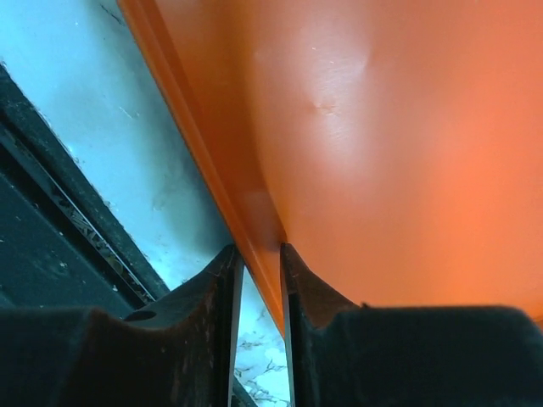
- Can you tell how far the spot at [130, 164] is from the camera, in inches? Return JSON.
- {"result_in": 4.5}
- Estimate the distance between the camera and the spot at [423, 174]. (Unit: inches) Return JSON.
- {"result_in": 5.4}
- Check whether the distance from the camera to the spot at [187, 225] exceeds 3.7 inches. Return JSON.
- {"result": true}
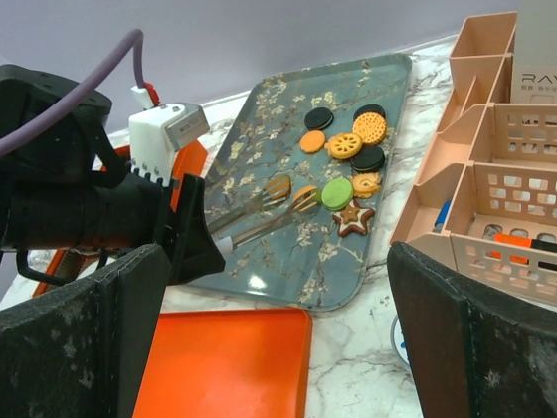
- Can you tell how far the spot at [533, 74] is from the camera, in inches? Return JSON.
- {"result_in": 15.2}
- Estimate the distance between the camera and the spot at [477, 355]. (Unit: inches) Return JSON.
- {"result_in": 3.0}
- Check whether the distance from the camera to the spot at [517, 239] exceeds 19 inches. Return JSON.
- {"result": false}
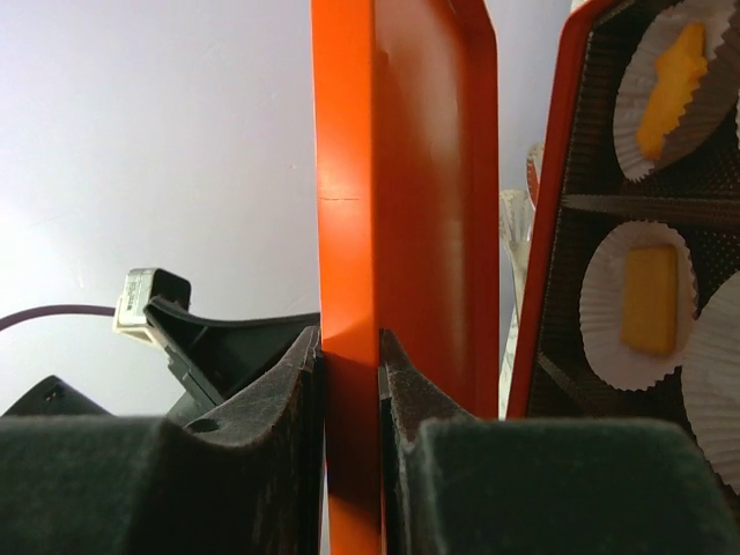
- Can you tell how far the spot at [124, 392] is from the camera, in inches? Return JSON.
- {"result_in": 23.1}
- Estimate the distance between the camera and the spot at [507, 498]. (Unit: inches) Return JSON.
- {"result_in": 1.2}
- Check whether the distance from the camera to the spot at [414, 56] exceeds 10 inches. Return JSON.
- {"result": false}
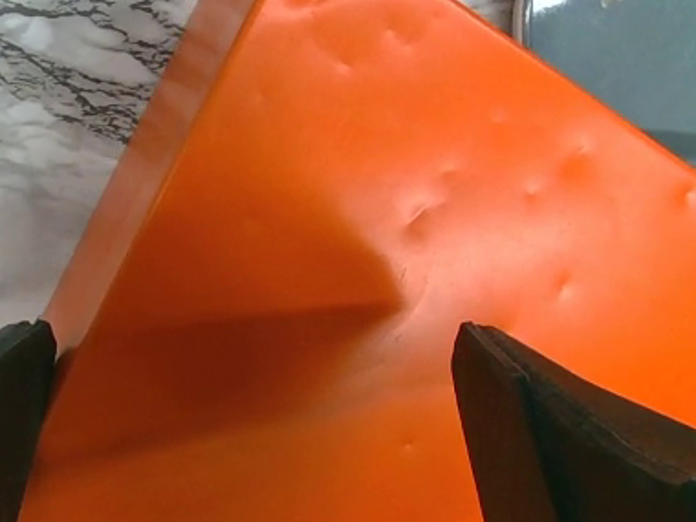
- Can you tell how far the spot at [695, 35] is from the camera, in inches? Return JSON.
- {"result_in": 10.2}
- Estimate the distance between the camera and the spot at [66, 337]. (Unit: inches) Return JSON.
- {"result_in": 5.8}
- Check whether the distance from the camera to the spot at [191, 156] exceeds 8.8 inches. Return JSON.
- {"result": false}
